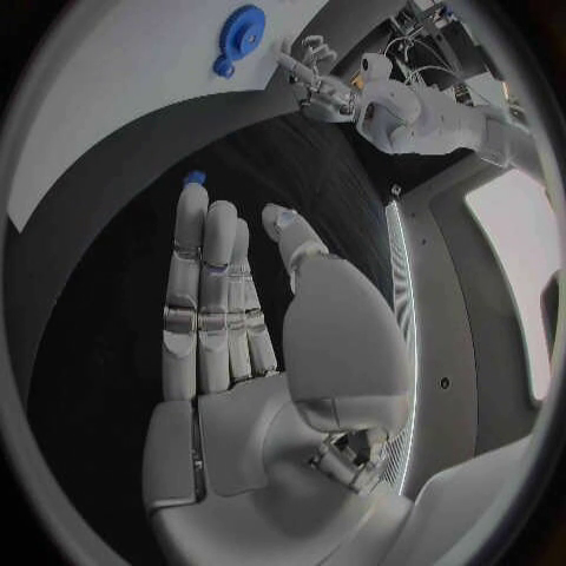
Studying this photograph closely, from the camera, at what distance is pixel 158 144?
0.141 metres

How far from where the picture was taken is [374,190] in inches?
84.42

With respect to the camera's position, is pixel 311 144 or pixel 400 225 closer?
pixel 311 144

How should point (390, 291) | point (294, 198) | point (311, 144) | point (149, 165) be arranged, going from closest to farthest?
1. point (149, 165)
2. point (294, 198)
3. point (311, 144)
4. point (390, 291)

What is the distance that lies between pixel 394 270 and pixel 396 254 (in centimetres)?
24.0

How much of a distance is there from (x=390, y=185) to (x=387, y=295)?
1.716 meters

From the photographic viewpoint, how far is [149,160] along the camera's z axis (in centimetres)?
14.5

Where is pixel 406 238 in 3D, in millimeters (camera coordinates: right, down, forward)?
(1798, -494, 1782)

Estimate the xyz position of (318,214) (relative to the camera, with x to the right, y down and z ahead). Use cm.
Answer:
(27.6, -37.2, 102.1)

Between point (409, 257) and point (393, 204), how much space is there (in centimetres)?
111.1

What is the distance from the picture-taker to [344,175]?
1.484 metres

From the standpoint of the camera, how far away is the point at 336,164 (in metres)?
1.421

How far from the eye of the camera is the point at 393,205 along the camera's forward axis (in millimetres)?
2244

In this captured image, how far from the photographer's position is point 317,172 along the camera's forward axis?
1.142 m

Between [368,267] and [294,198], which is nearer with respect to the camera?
[294,198]

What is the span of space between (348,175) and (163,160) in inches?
74.11

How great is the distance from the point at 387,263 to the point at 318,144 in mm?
1382

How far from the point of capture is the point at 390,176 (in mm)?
2033

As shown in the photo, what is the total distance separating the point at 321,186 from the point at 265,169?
20.25 inches

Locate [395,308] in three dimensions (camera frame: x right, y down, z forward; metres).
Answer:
(1.322, 0.232, 1.501)

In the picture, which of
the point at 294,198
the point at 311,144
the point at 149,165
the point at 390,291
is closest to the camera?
the point at 149,165

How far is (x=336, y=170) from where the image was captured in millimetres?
1383

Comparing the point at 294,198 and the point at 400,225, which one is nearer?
the point at 294,198
